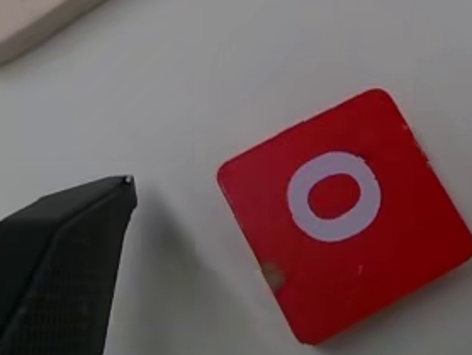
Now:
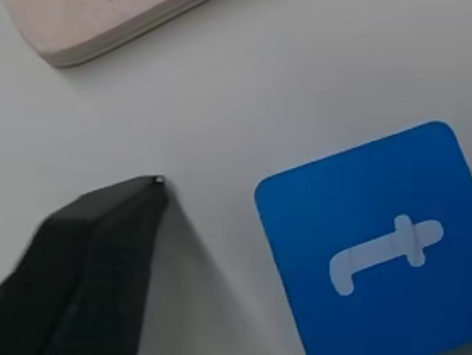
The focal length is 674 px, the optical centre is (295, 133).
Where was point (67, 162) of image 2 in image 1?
[0, 156]
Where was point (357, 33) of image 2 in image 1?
[258, 3]
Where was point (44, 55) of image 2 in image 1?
out of view
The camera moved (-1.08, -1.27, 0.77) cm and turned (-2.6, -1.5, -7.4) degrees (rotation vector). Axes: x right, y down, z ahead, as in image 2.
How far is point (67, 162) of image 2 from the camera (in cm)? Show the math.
In image 1: (0, 156)
Lens distortion: small
Without the rotation = (0, 156) rotated by (2.6, 1.5, 7.4) degrees = (22, 89)
Disparity in y = 89 - 162 = -73 px
Pixels from centre = 89 - 133 = -44 px
Depth = (focal length * move down - pixels from centre * move ahead) / disparity = (674 * (-1.27) - (-44) * 0.77) / (-73) = (-855.98 - (-33.88)) / (-73) = -822.1 / (-73) = 11.3 cm
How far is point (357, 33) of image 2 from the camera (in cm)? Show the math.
In image 1: (258, 3)
Lens distortion: small
Without the rotation = (258, 3) rotated by (2.6, 1.5, 7.4) degrees = (295, -31)
Disparity in y = -31 - 33 = -64 px
Pixels from centre = -31 - 133 = -164 px
Depth = (focal length * move down - pixels from centre * move ahead) / disparity = (674 * (-1.27) - (-164) * 0.77) / (-64) = (-855.98 - (-126.28)) / (-64) = -729.7 / (-64) = 11.4 cm
